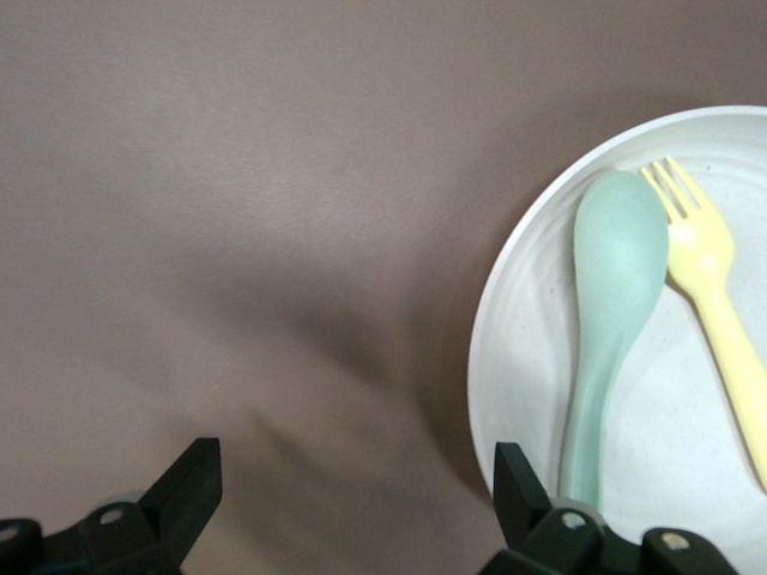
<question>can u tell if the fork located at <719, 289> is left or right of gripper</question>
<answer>right</answer>
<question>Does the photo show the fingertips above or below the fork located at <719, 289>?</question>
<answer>below</answer>
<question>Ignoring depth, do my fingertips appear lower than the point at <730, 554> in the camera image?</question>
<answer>no</answer>
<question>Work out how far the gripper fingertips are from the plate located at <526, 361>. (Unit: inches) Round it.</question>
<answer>3</answer>
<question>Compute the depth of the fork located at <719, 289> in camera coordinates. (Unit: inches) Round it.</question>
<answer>7</answer>
